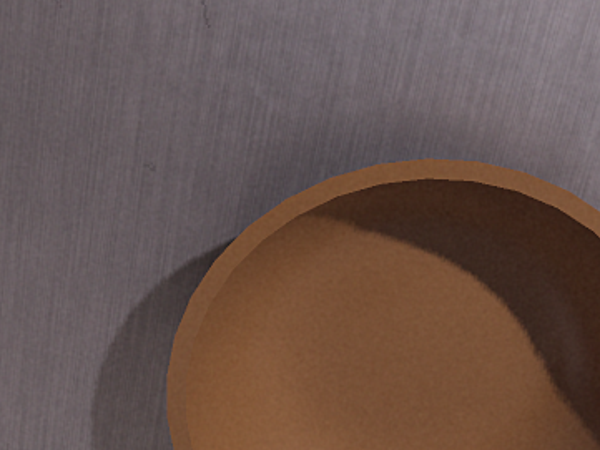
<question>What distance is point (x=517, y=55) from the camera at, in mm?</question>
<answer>141 millimetres.</answer>
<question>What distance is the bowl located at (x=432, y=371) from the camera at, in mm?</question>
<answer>157 millimetres.</answer>
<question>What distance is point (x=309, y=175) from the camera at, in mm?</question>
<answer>149 millimetres.</answer>
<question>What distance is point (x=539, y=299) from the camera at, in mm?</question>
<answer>150 millimetres.</answer>
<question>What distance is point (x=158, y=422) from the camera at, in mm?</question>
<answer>167 millimetres.</answer>
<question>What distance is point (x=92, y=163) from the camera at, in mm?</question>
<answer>150 millimetres.</answer>
